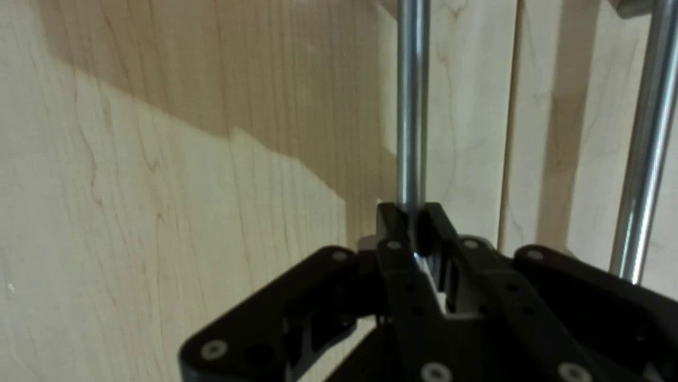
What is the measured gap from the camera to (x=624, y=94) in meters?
0.171

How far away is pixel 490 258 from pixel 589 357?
0.048 meters

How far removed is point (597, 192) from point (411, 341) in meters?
0.154

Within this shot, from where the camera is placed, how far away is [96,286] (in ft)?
0.720

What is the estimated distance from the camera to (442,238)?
0.143 m

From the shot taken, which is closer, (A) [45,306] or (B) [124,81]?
(B) [124,81]

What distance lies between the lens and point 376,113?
180 mm

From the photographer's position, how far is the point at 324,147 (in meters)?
0.187

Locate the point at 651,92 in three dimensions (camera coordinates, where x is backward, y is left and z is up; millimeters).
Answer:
(-144, -115, 37)

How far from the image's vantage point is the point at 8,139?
19.8 cm

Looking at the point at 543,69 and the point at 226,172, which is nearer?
the point at 543,69

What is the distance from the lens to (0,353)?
0.239m

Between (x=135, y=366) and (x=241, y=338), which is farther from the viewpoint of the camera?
(x=135, y=366)

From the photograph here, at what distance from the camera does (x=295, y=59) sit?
177mm

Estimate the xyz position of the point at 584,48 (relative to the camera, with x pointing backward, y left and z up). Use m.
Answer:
(-0.167, -0.104, 0.061)

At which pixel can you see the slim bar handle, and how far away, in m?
[413, 116], 0.151 m

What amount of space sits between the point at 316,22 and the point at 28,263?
206 millimetres

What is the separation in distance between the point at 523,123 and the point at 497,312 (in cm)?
11.2
